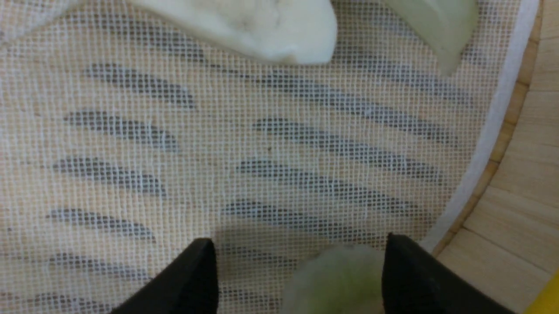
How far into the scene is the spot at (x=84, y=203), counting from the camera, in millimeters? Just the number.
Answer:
124
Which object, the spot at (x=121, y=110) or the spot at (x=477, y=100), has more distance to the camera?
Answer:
spot at (x=477, y=100)
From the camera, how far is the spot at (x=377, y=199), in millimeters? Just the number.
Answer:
146
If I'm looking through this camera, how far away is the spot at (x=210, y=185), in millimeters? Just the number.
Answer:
132
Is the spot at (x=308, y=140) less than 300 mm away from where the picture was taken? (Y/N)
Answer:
Y
